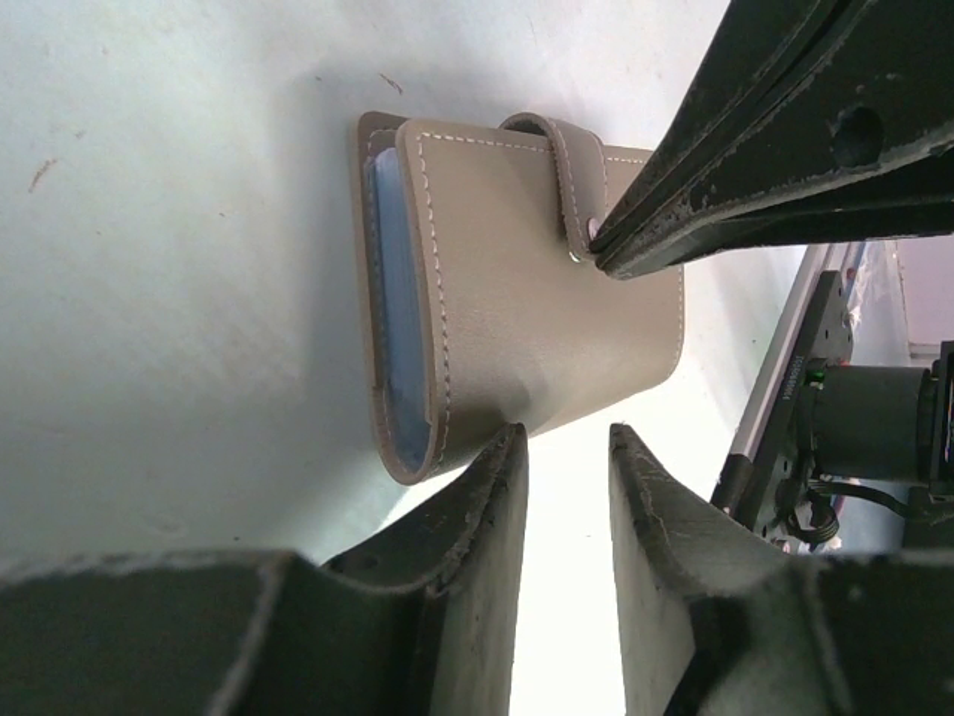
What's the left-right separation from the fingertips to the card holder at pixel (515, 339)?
11 millimeters to the left.
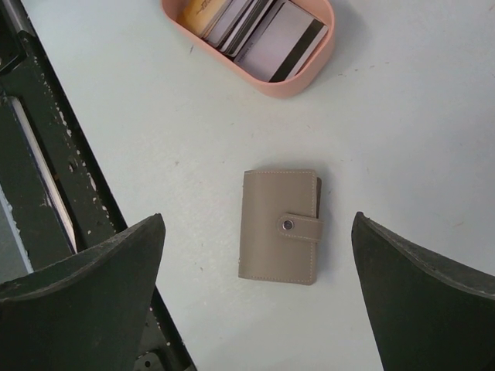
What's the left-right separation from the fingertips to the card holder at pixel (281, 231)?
21 millimeters to the right.
